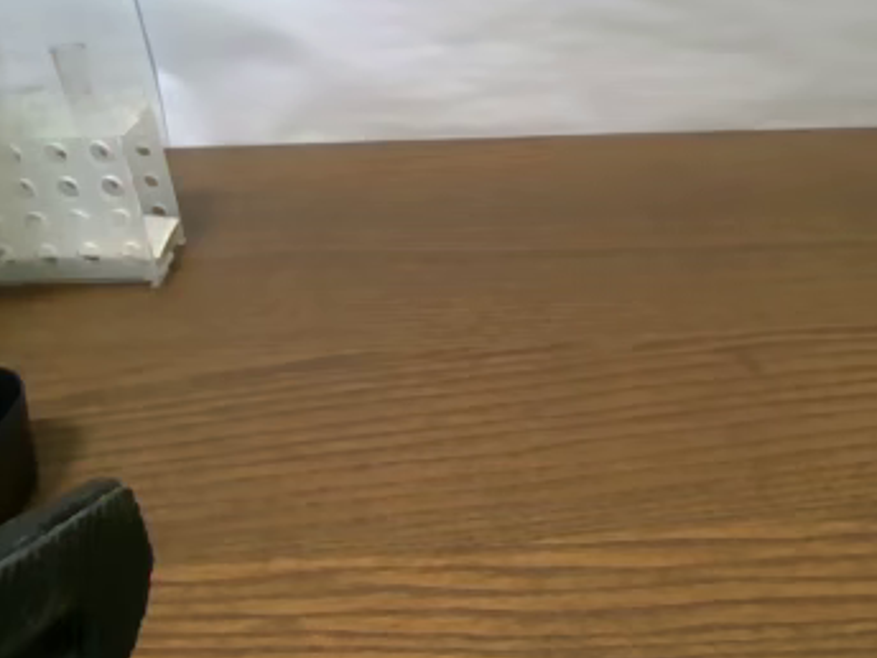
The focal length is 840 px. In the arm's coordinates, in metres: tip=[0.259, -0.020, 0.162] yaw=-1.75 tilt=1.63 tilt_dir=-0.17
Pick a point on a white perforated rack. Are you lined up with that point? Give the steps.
White perforated rack: pixel (3, 190)
Going straight down, the gripper lands: below the picture
Error right in the picture ≈ -0.299 m
Error up in the picture ≈ 0.293 m
Picture right, in the arm's axes = (cos(yaw), sin(yaw)) = (cos(-1.75), sin(-1.75)) = (-0.178, -0.984)
Picture up, in the arm's axes = (-sin(yaw), cos(yaw)) = (0.984, -0.178)
Move = error right × picture right + error up × picture up = -0.299 × (-0.178, -0.984) + 0.293 × (0.984, -0.178) = (0.342, 0.242) m
New position = tip + move = (0.259, -0.020) + (0.342, 0.242) = (0.601, 0.222) m
Length of the move = √(0.342² + 0.242²) = 0.419 m
Lined up (within 0.02 m)? 0.419 ≥ 0.02, so no
